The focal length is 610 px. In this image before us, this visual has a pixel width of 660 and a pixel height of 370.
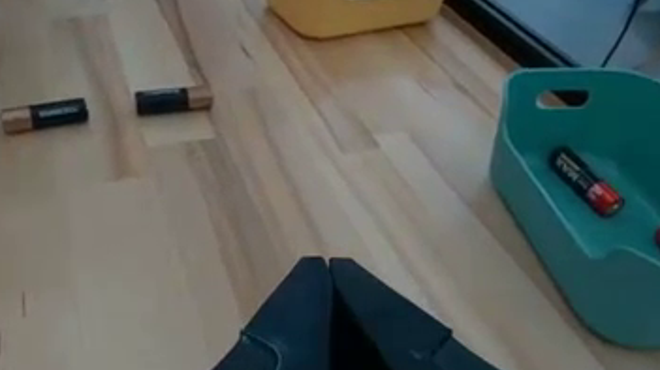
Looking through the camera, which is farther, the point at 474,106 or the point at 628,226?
the point at 474,106

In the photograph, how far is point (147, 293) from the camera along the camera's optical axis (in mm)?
270

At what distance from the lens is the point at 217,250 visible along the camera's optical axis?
0.973 feet

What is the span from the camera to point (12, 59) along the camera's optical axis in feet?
1.304

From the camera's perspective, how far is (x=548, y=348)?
0.934 feet

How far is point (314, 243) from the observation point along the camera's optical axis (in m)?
0.311

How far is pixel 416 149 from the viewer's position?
38.6 cm

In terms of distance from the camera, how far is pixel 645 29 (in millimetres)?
2721

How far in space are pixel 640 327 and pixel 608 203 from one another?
0.093 m

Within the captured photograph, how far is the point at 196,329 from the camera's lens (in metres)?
0.261

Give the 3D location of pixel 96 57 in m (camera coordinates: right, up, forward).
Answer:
(-0.165, 0.090, 0.414)

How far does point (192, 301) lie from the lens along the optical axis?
0.891ft

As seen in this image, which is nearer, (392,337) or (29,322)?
(392,337)

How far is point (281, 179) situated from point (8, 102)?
0.589ft

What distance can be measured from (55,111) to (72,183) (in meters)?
0.055

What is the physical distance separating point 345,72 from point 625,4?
2.876m

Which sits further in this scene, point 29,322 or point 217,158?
point 217,158

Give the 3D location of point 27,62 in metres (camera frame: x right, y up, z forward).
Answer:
(-0.208, 0.084, 0.398)

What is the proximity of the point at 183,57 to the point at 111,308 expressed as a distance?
8.84 inches

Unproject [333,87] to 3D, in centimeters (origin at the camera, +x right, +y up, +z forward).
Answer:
(0.1, 6.8, 42.7)

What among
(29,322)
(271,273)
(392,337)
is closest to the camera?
(392,337)

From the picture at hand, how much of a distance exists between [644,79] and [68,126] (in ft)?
1.094

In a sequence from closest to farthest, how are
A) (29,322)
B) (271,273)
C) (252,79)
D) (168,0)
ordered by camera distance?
(29,322) < (271,273) < (252,79) < (168,0)
